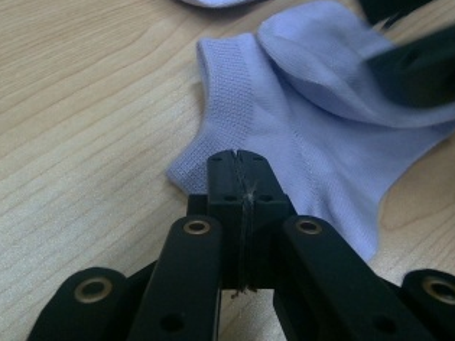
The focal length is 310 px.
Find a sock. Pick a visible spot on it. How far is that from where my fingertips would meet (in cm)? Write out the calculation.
Where the fingertips would meet: at (233, 185), depth: about 11.2 cm
Sock: at (299, 109), depth: about 12.0 cm
Forward = object depth - fingertip depth = 12.0 - 11.2 = 0.8 cm
Right of the fingertips: about 2.6 cm
Down from the fingertips: about -2.9 cm
Total distance = sqrt(forward^2 + right^2 + down^2) = sqrt(0.8^2 + 2.6^2 + (-2.9)^2) = 4.0 cm
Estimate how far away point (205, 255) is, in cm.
6.2
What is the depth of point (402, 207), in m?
0.12
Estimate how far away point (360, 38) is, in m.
0.13
